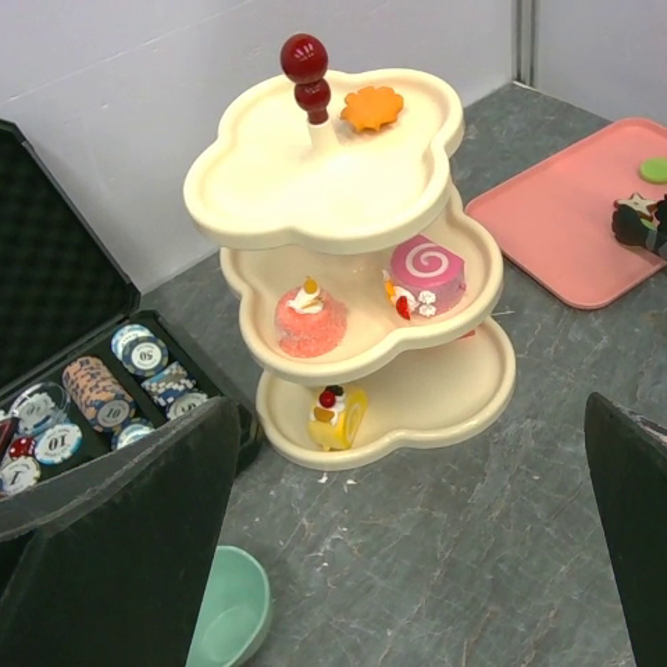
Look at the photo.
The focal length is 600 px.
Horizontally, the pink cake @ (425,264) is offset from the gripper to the right.
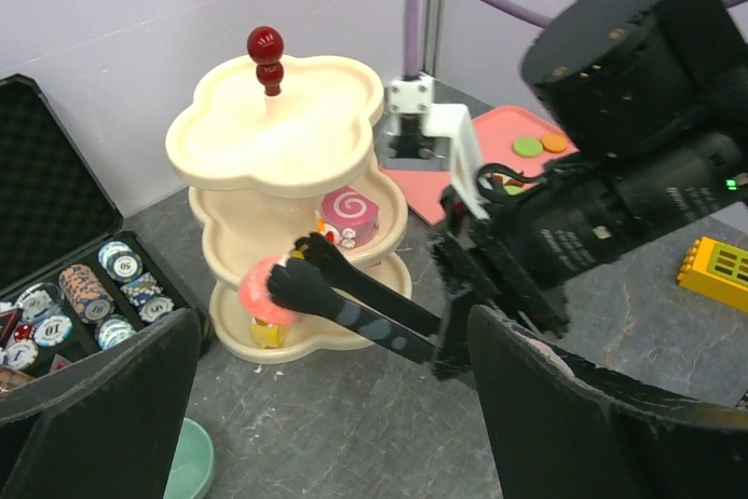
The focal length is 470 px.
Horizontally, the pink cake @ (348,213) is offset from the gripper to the right.
